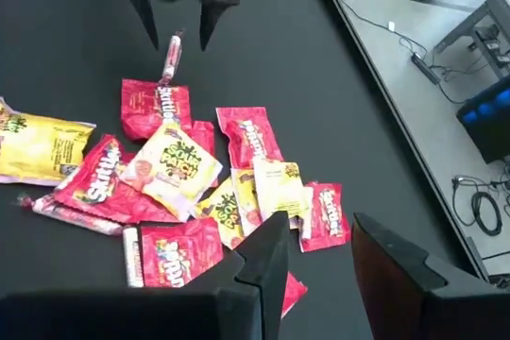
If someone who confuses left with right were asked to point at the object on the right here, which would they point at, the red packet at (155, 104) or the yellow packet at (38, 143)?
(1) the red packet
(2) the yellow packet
(2) the yellow packet
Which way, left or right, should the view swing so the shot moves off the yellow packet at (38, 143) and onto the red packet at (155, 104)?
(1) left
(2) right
(2) right
